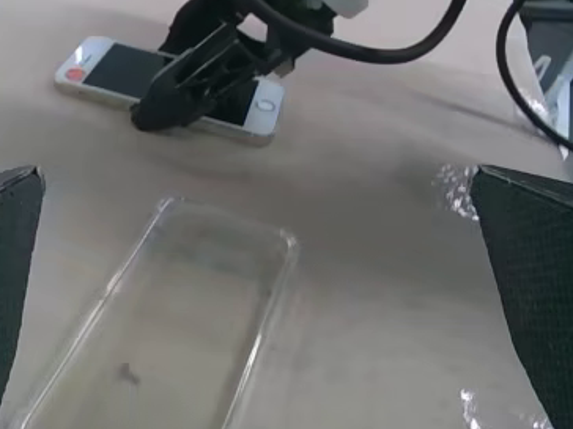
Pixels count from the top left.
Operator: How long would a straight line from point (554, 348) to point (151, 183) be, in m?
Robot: around 0.214 meters
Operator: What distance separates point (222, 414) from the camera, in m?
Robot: around 0.205 meters
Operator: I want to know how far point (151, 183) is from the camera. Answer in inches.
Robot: around 10.8 inches
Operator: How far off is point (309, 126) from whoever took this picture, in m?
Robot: around 0.333 meters
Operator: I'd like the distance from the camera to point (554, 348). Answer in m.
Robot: around 0.084 meters
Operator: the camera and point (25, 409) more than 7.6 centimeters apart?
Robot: yes
